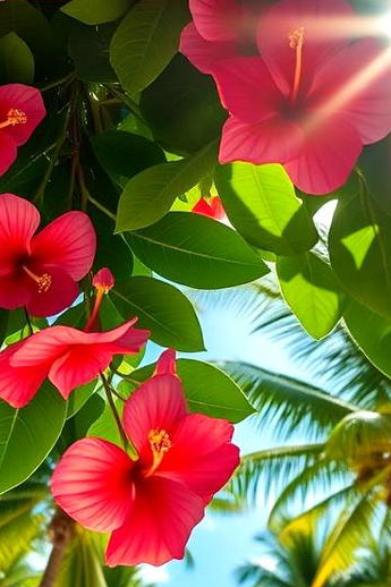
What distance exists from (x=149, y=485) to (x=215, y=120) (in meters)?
0.29

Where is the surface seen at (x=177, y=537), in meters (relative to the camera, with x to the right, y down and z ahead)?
(-0.01, 0.14, 0.53)

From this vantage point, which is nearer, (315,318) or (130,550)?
(130,550)

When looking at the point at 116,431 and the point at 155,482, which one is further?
the point at 116,431

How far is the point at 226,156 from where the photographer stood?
538 millimetres

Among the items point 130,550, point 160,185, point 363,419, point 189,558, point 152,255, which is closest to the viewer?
point 130,550

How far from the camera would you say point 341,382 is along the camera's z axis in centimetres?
1092

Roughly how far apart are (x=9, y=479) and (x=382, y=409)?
1098cm

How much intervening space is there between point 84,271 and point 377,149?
0.72ft

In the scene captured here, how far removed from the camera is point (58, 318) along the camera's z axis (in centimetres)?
76

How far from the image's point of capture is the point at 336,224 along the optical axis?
66cm

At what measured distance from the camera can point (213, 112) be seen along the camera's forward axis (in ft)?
2.24

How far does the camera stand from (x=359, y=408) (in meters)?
11.3

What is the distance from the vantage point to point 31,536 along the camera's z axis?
1497 centimetres

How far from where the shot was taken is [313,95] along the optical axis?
53cm

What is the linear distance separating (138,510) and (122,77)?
0.29 meters

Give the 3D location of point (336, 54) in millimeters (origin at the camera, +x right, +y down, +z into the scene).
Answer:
(81, -137, 516)

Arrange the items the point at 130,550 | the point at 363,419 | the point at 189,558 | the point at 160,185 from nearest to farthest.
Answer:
the point at 130,550 → the point at 160,185 → the point at 363,419 → the point at 189,558

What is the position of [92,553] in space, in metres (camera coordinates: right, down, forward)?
(-1.85, 4.66, 16.10)

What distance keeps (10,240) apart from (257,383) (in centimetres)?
1036

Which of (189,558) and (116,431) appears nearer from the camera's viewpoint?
(116,431)

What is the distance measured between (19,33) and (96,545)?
15.8m

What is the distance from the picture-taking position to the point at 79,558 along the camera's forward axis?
52.9 ft
